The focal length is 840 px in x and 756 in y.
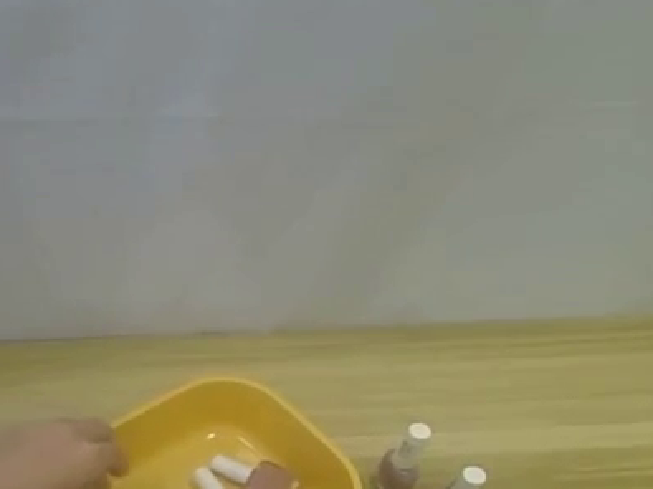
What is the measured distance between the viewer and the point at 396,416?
68.9 cm

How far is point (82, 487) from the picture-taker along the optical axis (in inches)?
17.99

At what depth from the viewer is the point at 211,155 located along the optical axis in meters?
0.64

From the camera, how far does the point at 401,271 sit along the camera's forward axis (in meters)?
0.74

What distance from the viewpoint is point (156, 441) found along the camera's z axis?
24.23 inches

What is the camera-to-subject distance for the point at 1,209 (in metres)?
0.62

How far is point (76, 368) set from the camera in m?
0.67
